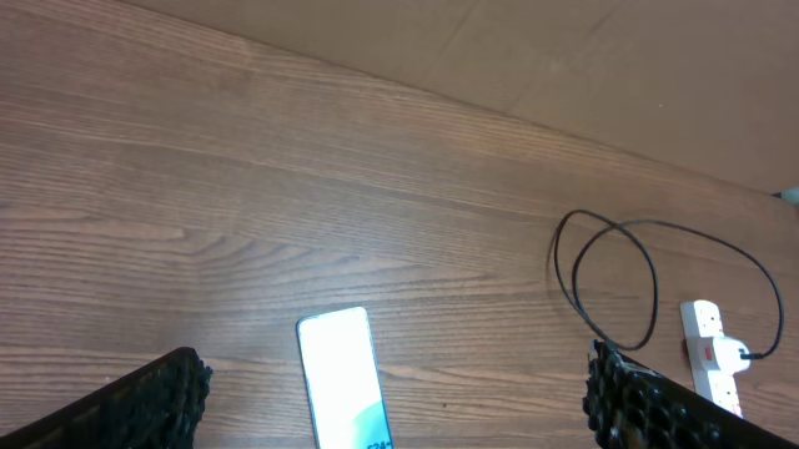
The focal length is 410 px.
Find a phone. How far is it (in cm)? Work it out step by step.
Location: (340, 363)
Edge pixels: (309, 390), (378, 377)
Span in the image = √((378 − 309)² + (390 − 377)²) = 70 px
Physical span ≈ 7.2 cm
Depth = focal length × physical span ÷ span in the image = 410 × 7.2 ÷ 70 = 42.2 cm
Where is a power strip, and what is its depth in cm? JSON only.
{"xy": [714, 382], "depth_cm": 59.8}
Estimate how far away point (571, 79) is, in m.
0.550
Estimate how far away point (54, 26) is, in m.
0.423
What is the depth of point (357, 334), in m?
0.441
